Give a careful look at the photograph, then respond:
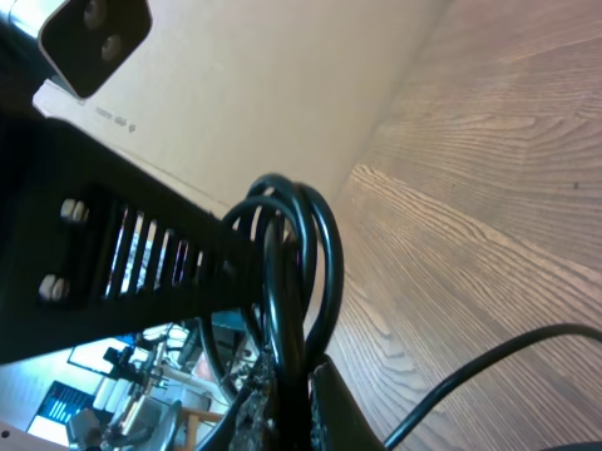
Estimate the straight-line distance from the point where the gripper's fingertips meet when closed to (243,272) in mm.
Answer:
46

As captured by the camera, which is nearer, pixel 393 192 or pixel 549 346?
pixel 549 346

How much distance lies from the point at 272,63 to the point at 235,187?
0.267 metres

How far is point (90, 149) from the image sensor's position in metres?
0.114

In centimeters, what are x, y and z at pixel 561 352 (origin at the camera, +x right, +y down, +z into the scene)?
(18.4, 9.0, 28.4)

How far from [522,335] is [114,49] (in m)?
0.331

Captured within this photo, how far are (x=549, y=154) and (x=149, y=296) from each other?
394mm

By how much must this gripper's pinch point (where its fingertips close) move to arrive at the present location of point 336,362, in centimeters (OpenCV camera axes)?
(4.8, 15.6, 46.9)

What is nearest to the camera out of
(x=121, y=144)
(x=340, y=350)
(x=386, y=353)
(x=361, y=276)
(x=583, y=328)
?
(x=583, y=328)

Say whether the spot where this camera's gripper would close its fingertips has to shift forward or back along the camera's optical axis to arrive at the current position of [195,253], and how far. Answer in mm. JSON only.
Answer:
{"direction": "forward", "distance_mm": 32}

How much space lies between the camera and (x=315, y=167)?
0.894 m

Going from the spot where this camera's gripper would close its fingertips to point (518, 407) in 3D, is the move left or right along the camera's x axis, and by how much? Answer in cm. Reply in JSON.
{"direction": "right", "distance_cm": 15.8}

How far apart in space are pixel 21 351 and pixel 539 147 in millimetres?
439

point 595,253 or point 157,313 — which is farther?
point 595,253

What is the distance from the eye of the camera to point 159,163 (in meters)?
0.845

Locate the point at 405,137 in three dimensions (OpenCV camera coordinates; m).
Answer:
(0.184, -0.156, 0.713)

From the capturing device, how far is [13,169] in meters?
0.105

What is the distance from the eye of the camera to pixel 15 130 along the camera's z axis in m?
0.101

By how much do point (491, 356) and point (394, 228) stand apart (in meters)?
0.284

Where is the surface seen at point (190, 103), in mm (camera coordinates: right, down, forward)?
(-224, -247, 824)

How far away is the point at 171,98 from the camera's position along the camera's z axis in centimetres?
81.6

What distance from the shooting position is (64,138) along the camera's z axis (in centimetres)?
11.1

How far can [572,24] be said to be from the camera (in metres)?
0.439

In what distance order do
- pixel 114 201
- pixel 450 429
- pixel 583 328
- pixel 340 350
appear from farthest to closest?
1. pixel 340 350
2. pixel 450 429
3. pixel 583 328
4. pixel 114 201

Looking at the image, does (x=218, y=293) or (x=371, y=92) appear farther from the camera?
(x=371, y=92)

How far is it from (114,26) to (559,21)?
0.513m

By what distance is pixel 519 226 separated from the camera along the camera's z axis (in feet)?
1.227
